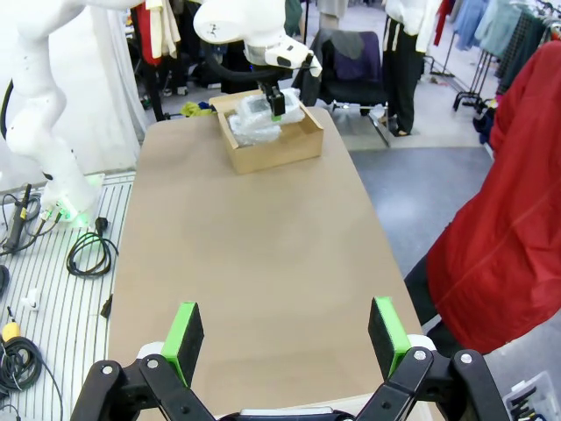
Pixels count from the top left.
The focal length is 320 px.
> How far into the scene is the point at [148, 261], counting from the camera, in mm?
Approximately 640 millimeters
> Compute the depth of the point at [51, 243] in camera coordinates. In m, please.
Approximately 0.815 meters
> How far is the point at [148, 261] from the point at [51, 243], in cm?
Approximately 47.0 centimeters
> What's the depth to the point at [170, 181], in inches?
Approximately 31.3 inches
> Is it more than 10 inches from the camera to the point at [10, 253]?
Yes
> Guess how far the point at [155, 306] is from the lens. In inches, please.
Approximately 22.6 inches
